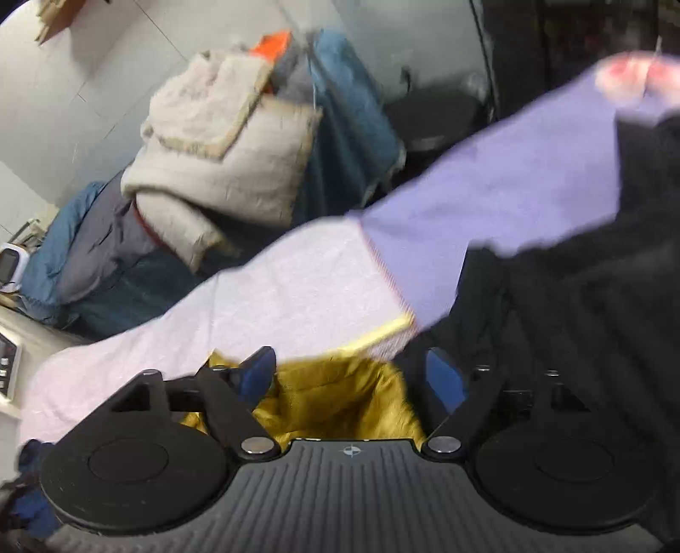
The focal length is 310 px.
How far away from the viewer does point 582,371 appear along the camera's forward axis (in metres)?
0.12

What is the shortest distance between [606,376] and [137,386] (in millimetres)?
193

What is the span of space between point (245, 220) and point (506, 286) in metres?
0.48

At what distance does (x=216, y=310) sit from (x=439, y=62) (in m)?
1.06

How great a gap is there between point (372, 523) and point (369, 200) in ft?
2.22

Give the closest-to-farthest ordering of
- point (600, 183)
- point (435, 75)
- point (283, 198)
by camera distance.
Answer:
point (600, 183) → point (283, 198) → point (435, 75)

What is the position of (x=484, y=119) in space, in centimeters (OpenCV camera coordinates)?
(35.9, -41.6, 72.1)

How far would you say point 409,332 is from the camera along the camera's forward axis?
0.25m

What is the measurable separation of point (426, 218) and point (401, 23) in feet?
3.01

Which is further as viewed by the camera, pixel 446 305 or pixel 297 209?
pixel 297 209

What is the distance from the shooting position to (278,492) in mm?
43

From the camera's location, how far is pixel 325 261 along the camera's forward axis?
33.7 centimetres

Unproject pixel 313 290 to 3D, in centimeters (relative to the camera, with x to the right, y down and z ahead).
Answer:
(-3.6, 1.5, 32.1)

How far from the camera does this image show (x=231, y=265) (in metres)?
0.60

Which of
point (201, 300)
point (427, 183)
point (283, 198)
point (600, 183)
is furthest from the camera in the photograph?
point (283, 198)

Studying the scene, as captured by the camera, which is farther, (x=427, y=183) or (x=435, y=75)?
(x=435, y=75)

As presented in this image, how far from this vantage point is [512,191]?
0.25 metres

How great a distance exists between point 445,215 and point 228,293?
0.28 metres

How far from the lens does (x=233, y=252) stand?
57.6 cm

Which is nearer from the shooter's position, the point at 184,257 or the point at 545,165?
the point at 545,165

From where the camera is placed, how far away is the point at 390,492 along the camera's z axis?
4.4cm

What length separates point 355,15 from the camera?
77.6cm

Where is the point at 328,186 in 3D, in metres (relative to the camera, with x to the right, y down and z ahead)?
(-0.043, -0.179, 0.621)
